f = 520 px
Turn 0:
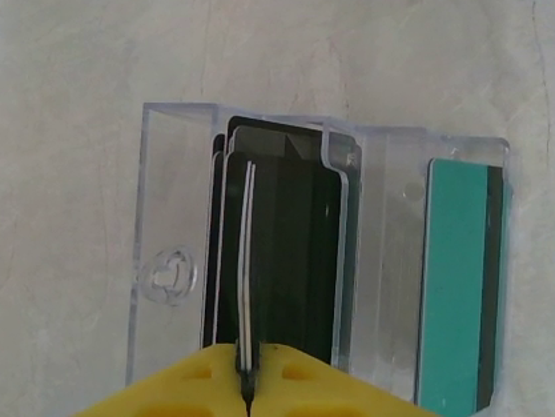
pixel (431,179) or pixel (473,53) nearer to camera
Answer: Should be pixel (431,179).
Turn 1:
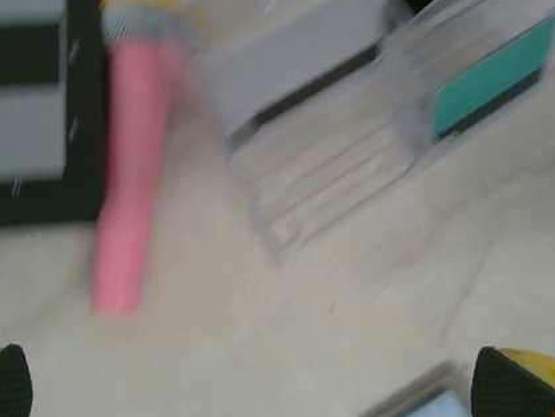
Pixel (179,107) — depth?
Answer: I'd say 28.8 centimeters.
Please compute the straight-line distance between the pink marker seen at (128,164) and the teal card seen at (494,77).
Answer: I get 19.4 centimeters.
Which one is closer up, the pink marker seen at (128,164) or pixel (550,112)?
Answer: the pink marker seen at (128,164)
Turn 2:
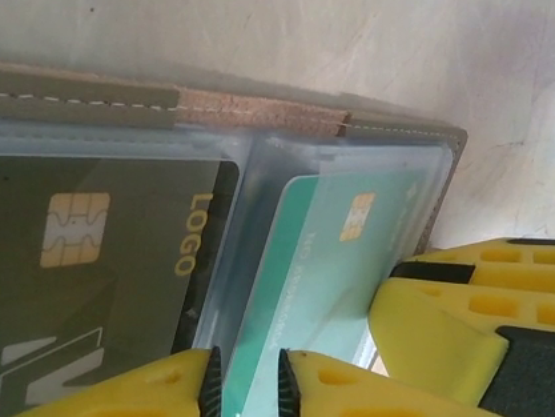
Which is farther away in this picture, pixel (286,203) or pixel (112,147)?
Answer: That's pixel (286,203).
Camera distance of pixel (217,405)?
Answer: Roughly 8.7 centimeters from the viewpoint.
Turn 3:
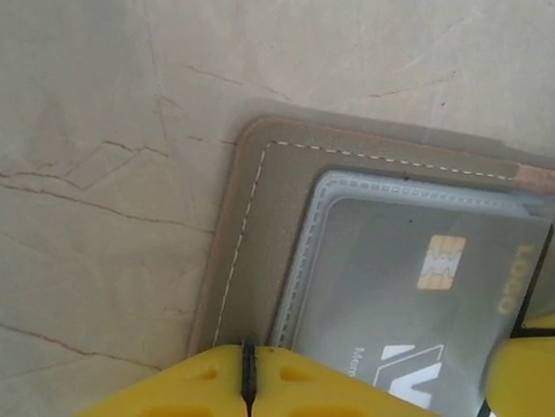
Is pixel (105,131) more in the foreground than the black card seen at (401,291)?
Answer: yes
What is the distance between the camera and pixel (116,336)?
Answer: That's 8.5 centimeters.
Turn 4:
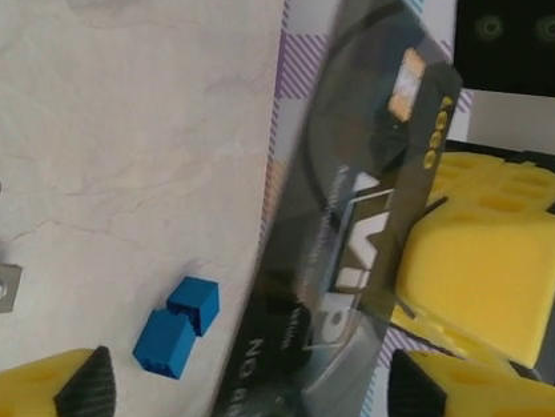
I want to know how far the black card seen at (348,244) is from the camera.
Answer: About 9.7 centimeters from the camera.
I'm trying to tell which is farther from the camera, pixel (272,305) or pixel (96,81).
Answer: Pixel (96,81) is deeper.
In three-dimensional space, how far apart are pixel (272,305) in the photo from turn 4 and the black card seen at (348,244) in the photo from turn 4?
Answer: approx 1.9 centimeters
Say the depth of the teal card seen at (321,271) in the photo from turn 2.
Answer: It's about 11.1 centimeters away.
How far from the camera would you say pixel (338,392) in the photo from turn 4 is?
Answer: Estimated at 11.0 centimeters.
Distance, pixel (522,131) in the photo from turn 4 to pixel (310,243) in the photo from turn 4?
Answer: ~11.6 centimeters
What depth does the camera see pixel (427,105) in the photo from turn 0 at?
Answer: 21.2 centimeters from the camera.
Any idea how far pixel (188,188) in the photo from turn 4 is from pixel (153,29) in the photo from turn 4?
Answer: 14.3 centimeters
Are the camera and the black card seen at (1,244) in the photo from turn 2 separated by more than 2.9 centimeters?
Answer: yes
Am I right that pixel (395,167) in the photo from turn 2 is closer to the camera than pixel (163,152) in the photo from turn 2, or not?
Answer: no
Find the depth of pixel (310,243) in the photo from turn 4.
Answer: Maybe 9.0 centimeters.
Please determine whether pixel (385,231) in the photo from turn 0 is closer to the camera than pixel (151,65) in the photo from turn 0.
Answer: yes
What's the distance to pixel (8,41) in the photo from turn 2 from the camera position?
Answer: Around 6.1 centimeters.
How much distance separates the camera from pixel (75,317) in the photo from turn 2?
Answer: 7.7 centimeters.
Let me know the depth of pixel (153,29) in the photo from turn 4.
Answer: It's 35.5 centimeters away.
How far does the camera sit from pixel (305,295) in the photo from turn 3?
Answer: It's roughly 9.5 centimeters from the lens.
